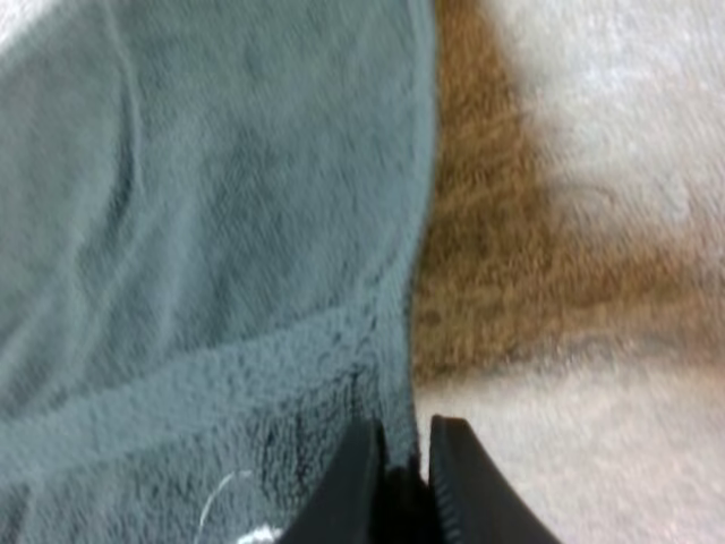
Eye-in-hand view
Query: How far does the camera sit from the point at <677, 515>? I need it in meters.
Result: roughly 0.235 meters
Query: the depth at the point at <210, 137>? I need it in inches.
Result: roughly 11.1 inches
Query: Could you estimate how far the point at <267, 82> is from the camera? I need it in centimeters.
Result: roughly 27.7 centimeters
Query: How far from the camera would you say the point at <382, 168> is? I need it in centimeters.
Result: roughly 26.5 centimeters
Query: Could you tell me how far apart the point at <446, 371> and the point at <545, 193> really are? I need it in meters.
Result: roughly 0.078 meters
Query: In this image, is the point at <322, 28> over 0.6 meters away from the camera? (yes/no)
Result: no
